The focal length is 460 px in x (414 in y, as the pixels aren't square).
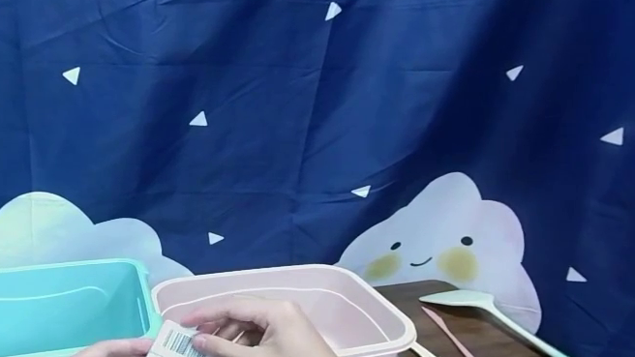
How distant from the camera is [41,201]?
0.549 meters

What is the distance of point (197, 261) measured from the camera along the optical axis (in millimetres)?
704

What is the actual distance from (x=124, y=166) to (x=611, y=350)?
26.92 inches

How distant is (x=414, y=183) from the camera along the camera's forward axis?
0.770 m

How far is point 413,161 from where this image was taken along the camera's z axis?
0.734 meters

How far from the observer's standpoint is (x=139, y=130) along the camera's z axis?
1.939ft

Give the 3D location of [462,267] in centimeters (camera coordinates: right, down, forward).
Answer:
(24.9, 17.8, 89.7)

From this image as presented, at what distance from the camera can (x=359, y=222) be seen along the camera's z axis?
752 mm

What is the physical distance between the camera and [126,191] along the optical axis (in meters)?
0.615

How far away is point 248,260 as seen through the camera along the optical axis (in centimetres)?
72.4

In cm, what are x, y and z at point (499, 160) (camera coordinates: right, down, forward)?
(26.0, -2.4, 79.7)

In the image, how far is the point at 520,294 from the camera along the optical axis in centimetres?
79.3

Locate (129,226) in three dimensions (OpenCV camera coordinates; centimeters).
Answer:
(-26.8, 7.4, 62.7)
